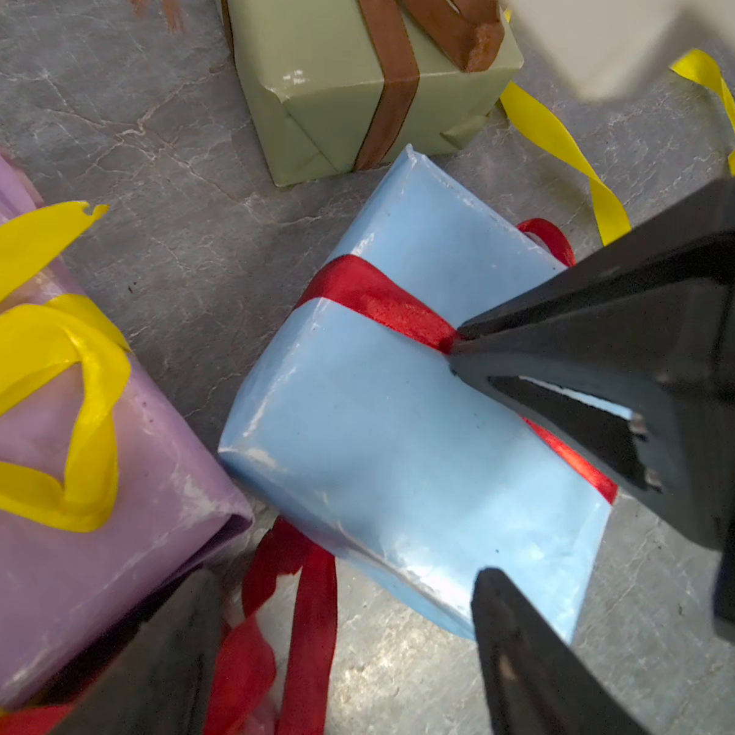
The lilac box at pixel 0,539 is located 8 cm from the end effector's fingertips.
